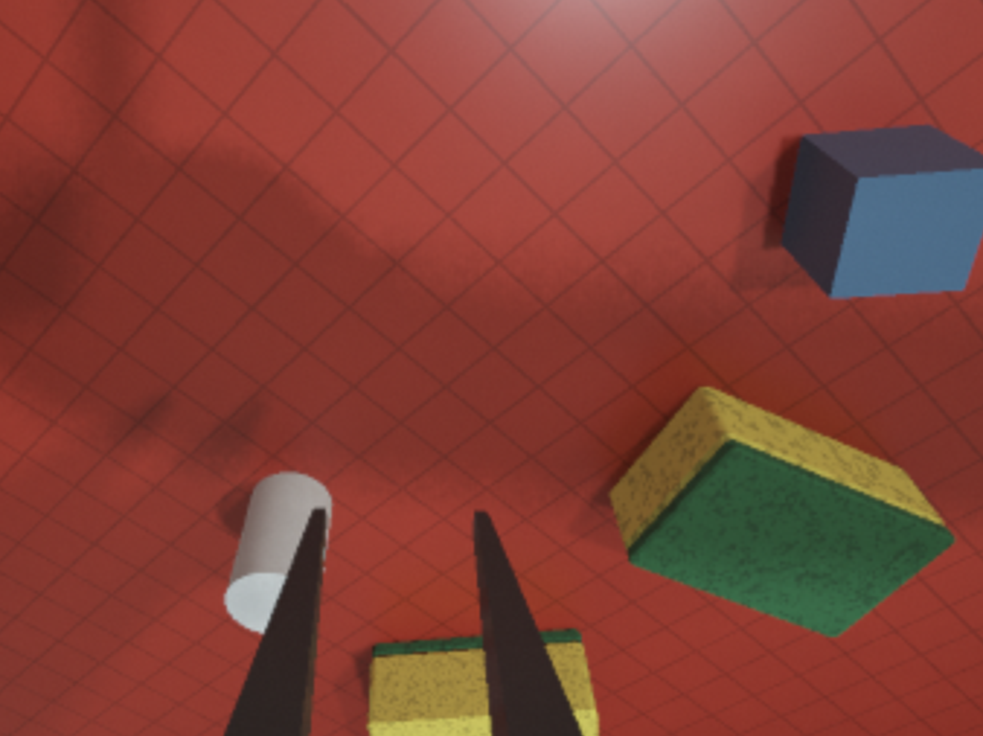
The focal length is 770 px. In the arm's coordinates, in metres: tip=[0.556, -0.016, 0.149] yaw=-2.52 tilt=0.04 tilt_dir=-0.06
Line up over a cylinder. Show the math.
Cylinder: pixel (271, 545)
Where the gripper would land: (409, 224)
Gap right in the image ≈ -0.042 m
Gap up in the image ≈ -0.104 m
Image right, in the arm's axes = (cos(yaw), sin(yaw)) = (cos(-2.52), sin(-2.52)) = (-0.813, -0.582)
Image up, in the arm's axes = (-sin(yaw), cos(yaw)) = (0.582, -0.813)
Move = gap right * image right + gap up * image up = -0.042 * (-0.813, -0.582) + (-0.104) * (0.582, -0.813) = (-0.026, 0.109) m
Goal = tip + move = (0.556, -0.016) + (-0.026, 0.109) = (0.530, 0.093) m
Length of the move = sqrt((-0.026)^2 + 0.109^2) = 0.112 m
Lined up before the move (within 0.02 m)? 0.112 >= 0.02, so no
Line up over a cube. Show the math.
Cube: pixel (888, 210)
Where the gripper would land: (409, 224)
Gap right in the image ≈ 0.119 m
Gap up in the image ≈ 0.024 m
Image right, in the arm's axes = (cos(yaw), sin(yaw)) = (cos(-2.52), sin(-2.52)) = (-0.813, -0.582)
Image up, in the arm's axes = (-sin(yaw), cos(yaw)) = (0.582, -0.813)
Move = gap right * image right + gap up * image up = 0.119 * (-0.813, -0.582) + 0.024 * (0.582, -0.813) = (-0.083, -0.089) m
Goal = tip + move = (0.556, -0.016) + (-0.083, -0.089) = (0.473, -0.105) m
Length of the move = sqrt((-0.083)^2 + (-0.089)^2) = 0.122 m
Lined up before the move (within 0.02 m)? 0.122 >= 0.02, so no
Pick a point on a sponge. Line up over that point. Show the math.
Sponge: pixel (775, 516)
Where the gripper would land: (409, 224)
Gap right in the image ≈ 0.121 m
Gap up in the image ≈ -0.080 m
Image right, in the arm's axes = (cos(yaw), sin(yaw)) = (cos(-2.52), sin(-2.52)) = (-0.813, -0.582)
Image up, in the arm's axes = (-sin(yaw), cos(yaw)) = (0.582, -0.813)
Move = gap right * image right + gap up * image up = 0.121 * (-0.813, -0.582) + (-0.080) * (0.582, -0.813) = (-0.145, -0.005) m
Goal = tip + move = (0.556, -0.016) + (-0.145, -0.005) = (0.411, -0.021) m
Length of the move = sqrt((-0.145)^2 + (-0.005)^2) = 0.145 m
Lined up before the move (within 0.02 m)? 0.145 >= 0.02, so no
